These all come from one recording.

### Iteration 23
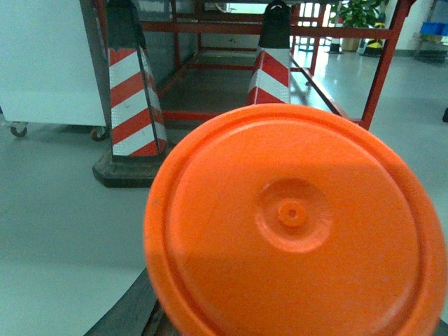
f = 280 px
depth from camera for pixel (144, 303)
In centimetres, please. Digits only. 7.5
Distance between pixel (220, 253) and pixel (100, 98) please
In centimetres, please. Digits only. 145.2
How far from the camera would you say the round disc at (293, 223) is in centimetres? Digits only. 7.3

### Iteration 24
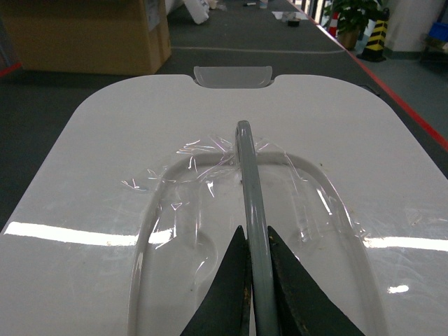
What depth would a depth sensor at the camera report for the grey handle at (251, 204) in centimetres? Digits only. 9.6
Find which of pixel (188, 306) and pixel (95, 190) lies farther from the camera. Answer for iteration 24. pixel (95, 190)
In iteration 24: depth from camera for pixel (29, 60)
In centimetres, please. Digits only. 94.2

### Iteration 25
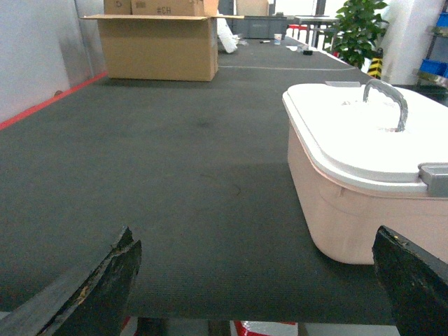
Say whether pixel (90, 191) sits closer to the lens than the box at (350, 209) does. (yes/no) No.
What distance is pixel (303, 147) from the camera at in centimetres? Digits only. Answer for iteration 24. 17.3
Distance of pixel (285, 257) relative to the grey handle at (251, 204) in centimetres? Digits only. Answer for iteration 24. 2.3
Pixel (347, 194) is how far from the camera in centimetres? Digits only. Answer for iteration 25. 28.6
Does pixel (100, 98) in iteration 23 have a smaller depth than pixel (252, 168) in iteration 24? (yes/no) No.
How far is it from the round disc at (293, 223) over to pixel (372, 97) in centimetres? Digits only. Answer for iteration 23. 151.4
